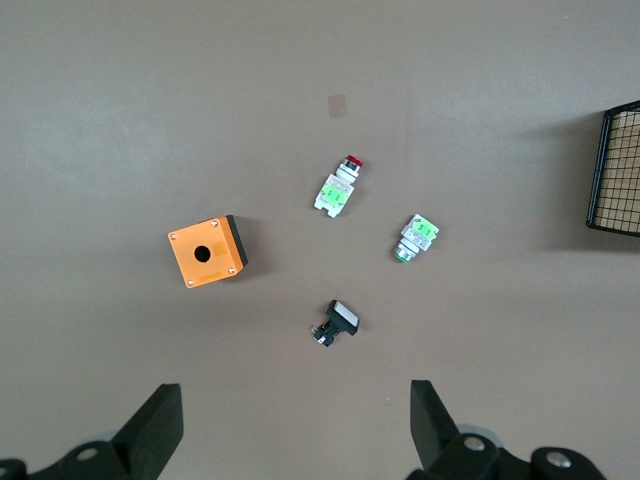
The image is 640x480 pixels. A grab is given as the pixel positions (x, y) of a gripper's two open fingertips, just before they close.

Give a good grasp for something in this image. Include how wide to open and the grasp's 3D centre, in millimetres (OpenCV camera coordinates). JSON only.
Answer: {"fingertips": [[321, 300], [351, 338]], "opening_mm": 71, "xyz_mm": [20, 109, 560]}

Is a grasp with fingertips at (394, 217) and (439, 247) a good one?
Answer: Yes

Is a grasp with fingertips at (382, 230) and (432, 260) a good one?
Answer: Yes

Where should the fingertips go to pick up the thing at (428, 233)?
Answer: [[394, 227], [429, 250]]

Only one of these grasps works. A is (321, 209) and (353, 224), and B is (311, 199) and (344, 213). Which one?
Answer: B

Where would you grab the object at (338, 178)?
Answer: [[321, 174], [357, 195]]

